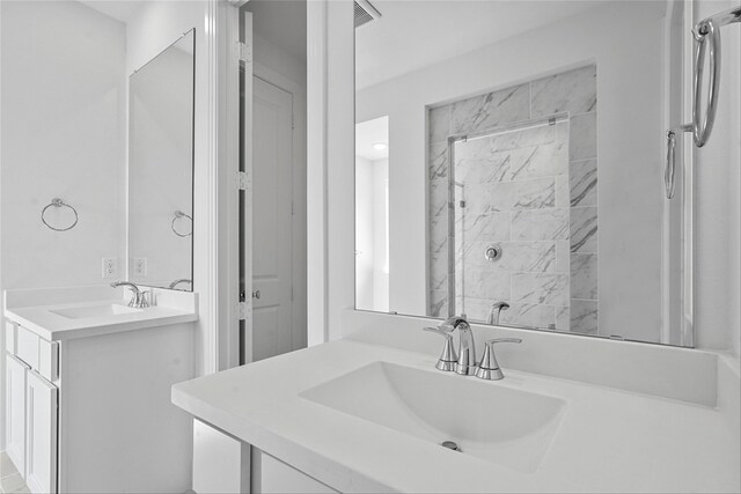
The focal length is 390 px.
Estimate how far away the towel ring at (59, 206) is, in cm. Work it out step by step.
Edges: (40, 215), (79, 215)
Real size: about 22.1 cm
Size in pixels = 79 - 40 = 39 px
Distance from the camera = focal length * real size / size in pixels = 390 * 22.1 / 39 = 221.0 cm
